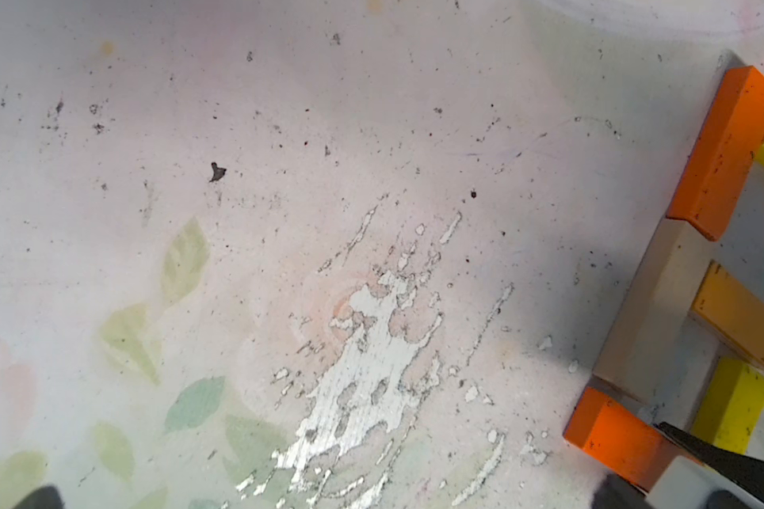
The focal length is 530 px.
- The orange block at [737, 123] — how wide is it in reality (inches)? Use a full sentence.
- The orange block at [737, 123] is approximately 1.3 inches in width.
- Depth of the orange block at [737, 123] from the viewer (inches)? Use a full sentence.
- Relative to the camera, the orange block at [737, 123] sits at a depth of 11.3 inches.
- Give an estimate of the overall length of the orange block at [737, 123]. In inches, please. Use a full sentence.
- The longest measurement of the orange block at [737, 123] is around 3.5 inches.
